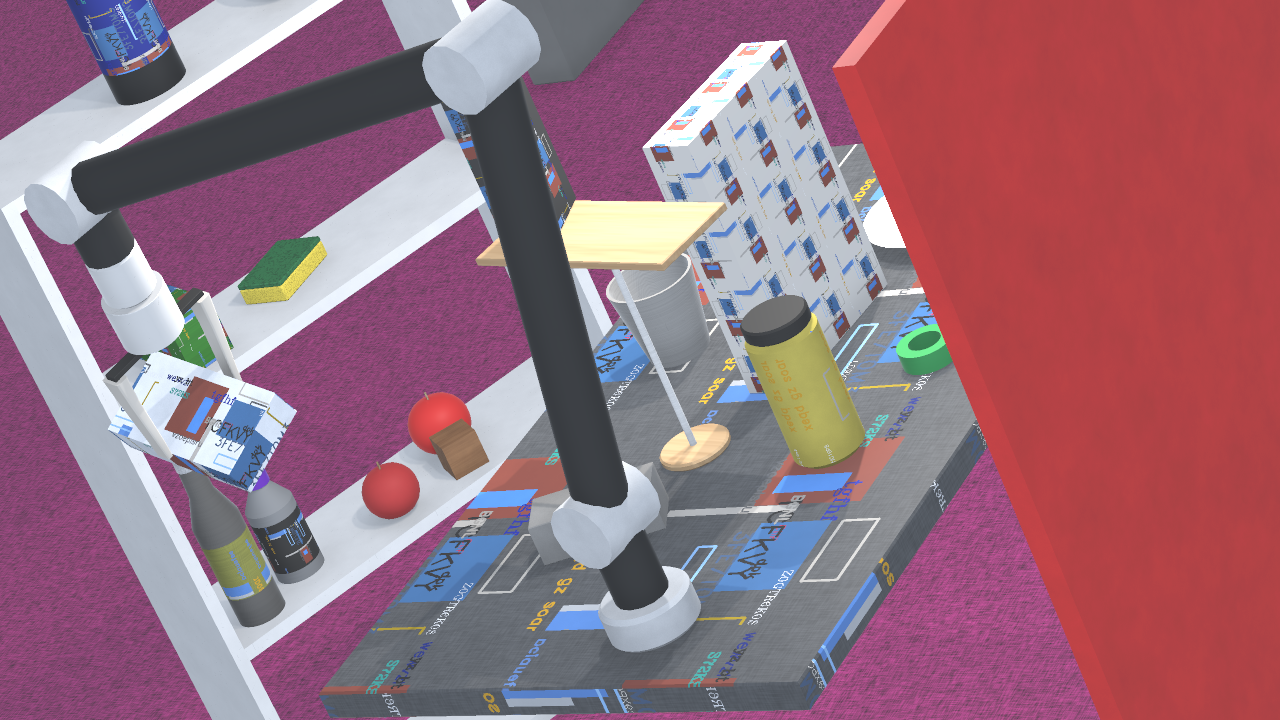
Say the depth of the cup at x=665, y=311.
A: 4.20 m
B: 8.87 m

A

So how far away from us is the box at x=767, y=197 in this picture?
A: 2.60 m
B: 1.66 m
C: 6.37 m
D: 4.07 m

D

Is the jar at x=802, y=382 in excess of 9.5 m from the lens?
A: Yes
B: No

B

what's the real distance the jar at x=802, y=382 to the cup at x=665, y=311
A: 0.32 m
B: 1.13 m
C: 0.60 m
D: 0.17 m

A

From where this photo was taken, how far away is pixel x=647, y=536?
A: 6.93 m
B: 3.80 m

B

How far into the scene is pixel x=596, y=487, counting from the camera?
A: 0.78 m
B: 3.73 m
C: 8.18 m
D: 1.70 m

B

Which is the more distant of pixel x=982, y=471 and pixel x=813, y=221?
A: pixel x=813, y=221
B: pixel x=982, y=471

B

Quick one: depth of pixel x=651, y=520?
A: 2.10 m
B: 3.79 m

B

